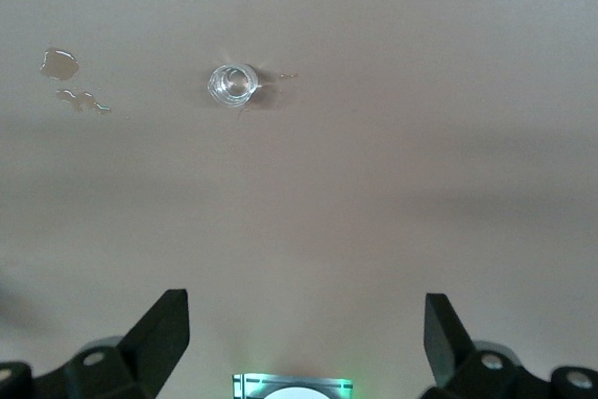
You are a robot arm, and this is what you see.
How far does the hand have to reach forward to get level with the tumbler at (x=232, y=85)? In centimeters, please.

37.4 cm.

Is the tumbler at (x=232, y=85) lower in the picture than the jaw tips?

No.

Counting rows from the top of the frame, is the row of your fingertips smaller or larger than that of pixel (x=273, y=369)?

Smaller.

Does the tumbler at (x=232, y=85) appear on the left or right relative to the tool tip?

Left.

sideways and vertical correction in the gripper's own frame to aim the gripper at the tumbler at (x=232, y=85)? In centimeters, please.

Left: 12.1 cm and up: 10.6 cm.

